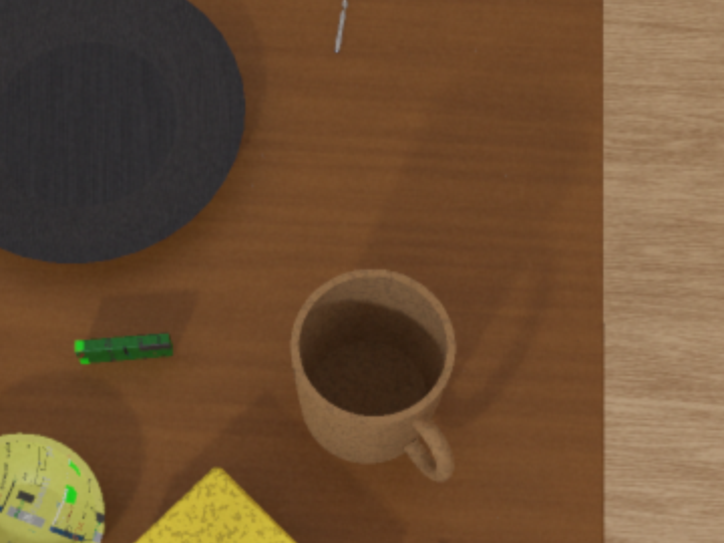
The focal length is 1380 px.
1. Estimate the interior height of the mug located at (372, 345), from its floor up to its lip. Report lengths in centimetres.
About 9.7 cm.
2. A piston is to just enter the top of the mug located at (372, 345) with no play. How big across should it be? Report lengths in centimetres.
About 7.9 cm.
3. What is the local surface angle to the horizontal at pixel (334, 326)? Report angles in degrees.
About 87°.
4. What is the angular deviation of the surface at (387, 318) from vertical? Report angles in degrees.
About 3°.
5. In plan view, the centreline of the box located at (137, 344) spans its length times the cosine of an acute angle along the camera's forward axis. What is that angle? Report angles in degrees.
About 80°.
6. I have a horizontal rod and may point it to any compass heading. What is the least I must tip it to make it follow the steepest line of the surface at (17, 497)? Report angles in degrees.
About 1°.
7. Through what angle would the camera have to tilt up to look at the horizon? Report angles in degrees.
About 68°.
